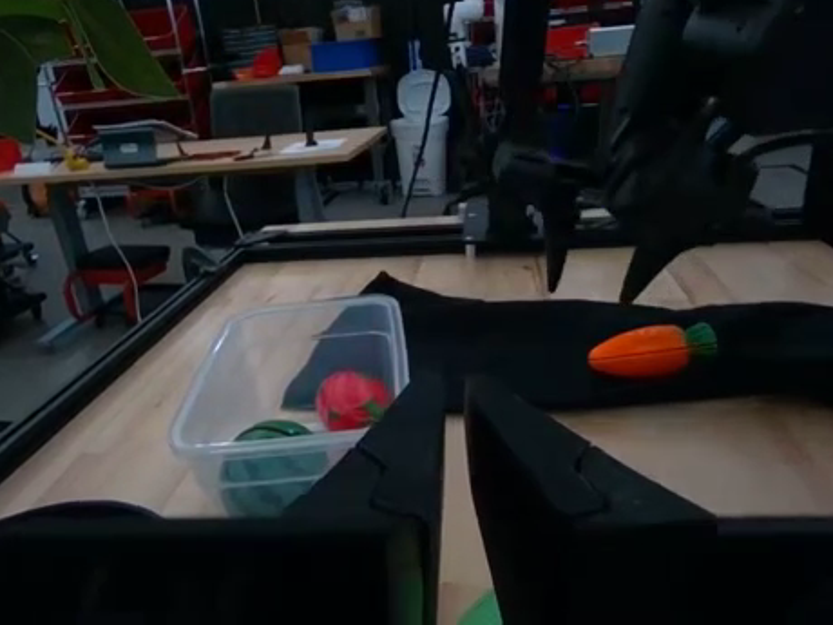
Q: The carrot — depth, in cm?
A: About 44.1 centimetres.
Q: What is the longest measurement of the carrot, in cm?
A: 9.3 centimetres, roughly.
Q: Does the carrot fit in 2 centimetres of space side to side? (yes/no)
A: no
